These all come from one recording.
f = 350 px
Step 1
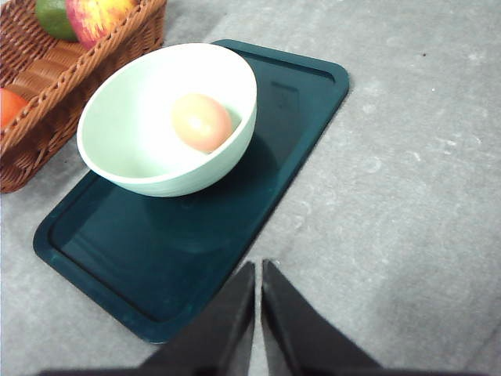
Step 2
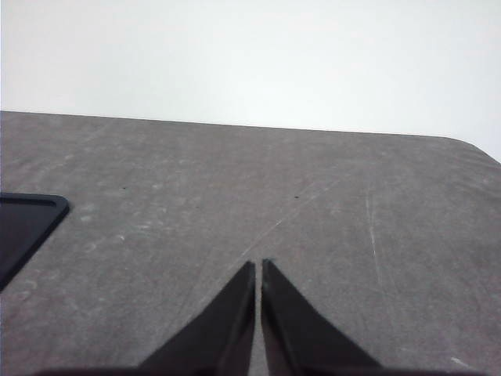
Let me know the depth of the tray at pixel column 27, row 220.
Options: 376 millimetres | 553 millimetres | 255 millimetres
376 millimetres
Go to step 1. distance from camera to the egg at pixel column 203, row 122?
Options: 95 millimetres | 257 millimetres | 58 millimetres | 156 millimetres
257 millimetres
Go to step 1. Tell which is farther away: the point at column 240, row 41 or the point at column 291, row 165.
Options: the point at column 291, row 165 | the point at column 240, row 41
the point at column 240, row 41
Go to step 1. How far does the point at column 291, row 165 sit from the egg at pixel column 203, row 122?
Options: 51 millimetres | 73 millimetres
73 millimetres
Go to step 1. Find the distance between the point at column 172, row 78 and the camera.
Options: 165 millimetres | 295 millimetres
295 millimetres
